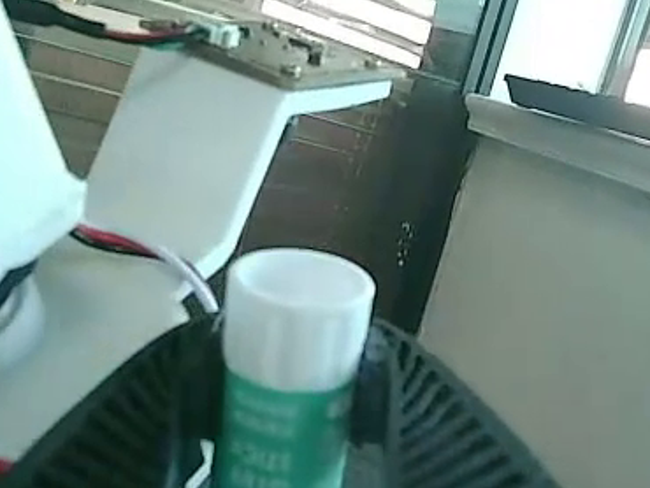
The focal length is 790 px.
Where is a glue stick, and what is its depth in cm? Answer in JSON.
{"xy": [283, 441], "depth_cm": 11.2}
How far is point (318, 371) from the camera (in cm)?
11.0
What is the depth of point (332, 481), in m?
0.118
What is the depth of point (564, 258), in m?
0.584
